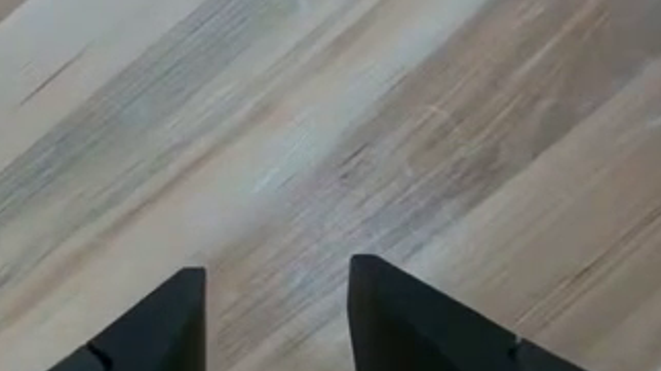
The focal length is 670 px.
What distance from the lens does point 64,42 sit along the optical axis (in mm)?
181

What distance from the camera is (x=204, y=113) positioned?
0.166 meters

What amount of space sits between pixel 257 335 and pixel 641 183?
8.4 centimetres

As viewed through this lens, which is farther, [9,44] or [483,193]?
[9,44]

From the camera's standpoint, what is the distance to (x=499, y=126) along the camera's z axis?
153 millimetres

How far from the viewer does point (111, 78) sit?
0.174 meters

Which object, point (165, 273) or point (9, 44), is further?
point (9, 44)

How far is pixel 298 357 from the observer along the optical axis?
0.143 m

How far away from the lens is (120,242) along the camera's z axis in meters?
0.159

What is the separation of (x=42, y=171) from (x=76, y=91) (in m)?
0.024

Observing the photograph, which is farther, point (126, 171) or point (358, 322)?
point (126, 171)

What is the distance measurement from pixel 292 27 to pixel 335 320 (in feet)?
0.243

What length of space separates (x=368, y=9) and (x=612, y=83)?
57 millimetres

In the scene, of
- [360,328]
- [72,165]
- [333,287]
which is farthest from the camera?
[72,165]

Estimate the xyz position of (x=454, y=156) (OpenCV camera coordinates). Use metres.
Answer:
(0.026, -0.006, 0.152)

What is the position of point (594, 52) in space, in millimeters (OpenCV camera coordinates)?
(56, -29, 154)

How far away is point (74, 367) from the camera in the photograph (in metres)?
0.064

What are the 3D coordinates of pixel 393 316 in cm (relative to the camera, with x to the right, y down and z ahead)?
(0.8, 1.7, 8.7)

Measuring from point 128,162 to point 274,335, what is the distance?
0.058 m

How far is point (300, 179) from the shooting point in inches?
6.15

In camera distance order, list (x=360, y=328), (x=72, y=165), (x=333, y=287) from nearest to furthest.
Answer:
(x=360, y=328), (x=333, y=287), (x=72, y=165)

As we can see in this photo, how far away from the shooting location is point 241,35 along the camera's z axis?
0.561 ft

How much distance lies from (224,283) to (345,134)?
0.045m
